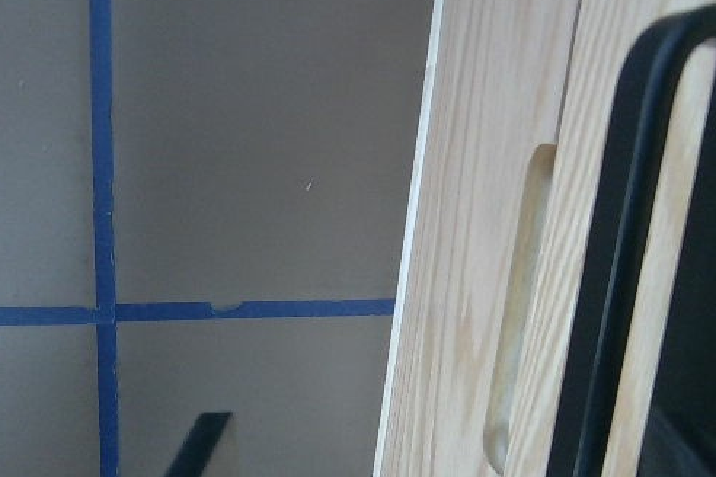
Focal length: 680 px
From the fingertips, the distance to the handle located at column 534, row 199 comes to 120 millimeters.
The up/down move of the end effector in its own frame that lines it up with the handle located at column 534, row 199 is 43 millimeters up.
